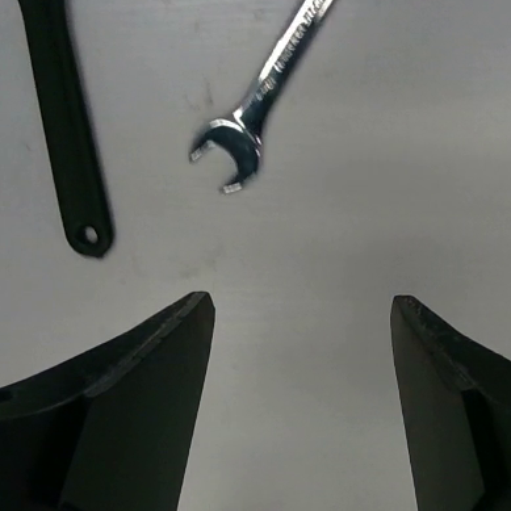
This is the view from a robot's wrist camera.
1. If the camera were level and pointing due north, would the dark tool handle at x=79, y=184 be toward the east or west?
West.
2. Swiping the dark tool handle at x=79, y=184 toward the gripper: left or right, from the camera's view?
Right.
